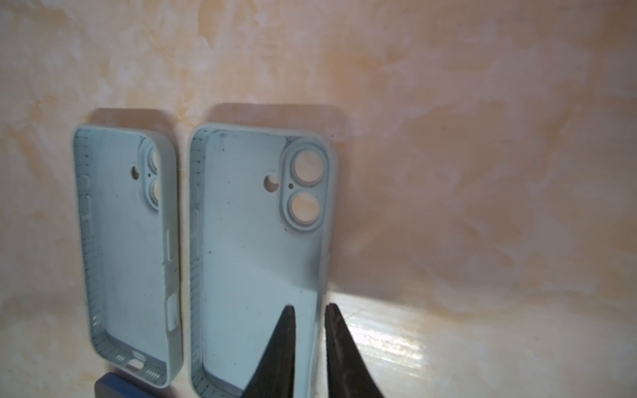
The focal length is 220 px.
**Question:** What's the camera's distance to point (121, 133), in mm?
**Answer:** 128 millimetres

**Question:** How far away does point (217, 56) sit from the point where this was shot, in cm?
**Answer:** 10.8 centimetres

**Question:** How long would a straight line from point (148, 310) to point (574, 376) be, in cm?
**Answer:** 21.2 centimetres

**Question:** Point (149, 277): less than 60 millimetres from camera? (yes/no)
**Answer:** no

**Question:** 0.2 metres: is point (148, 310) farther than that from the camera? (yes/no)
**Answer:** no

